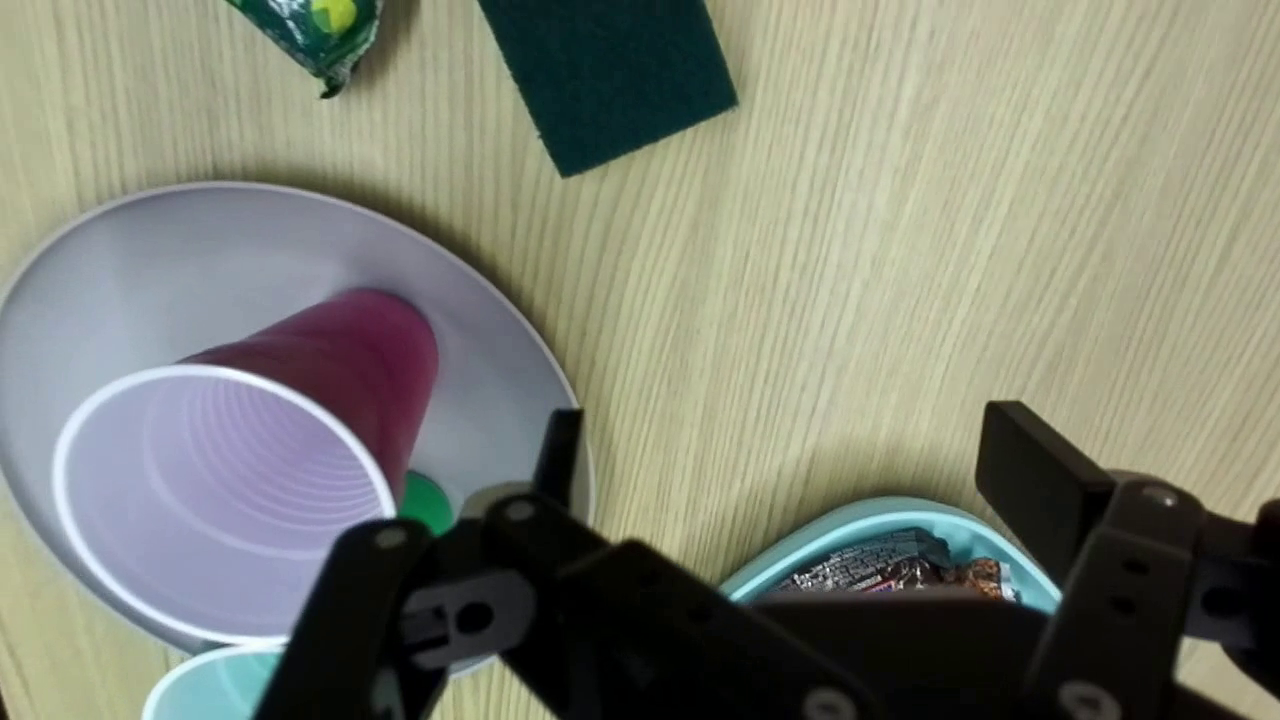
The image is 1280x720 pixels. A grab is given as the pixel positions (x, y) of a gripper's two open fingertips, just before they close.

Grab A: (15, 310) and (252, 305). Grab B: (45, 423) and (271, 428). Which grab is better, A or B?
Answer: B

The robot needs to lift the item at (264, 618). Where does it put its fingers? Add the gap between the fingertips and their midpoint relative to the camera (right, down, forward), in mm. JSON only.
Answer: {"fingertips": [[166, 333], [399, 497]], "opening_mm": 90, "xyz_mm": [-119, 19, 244]}

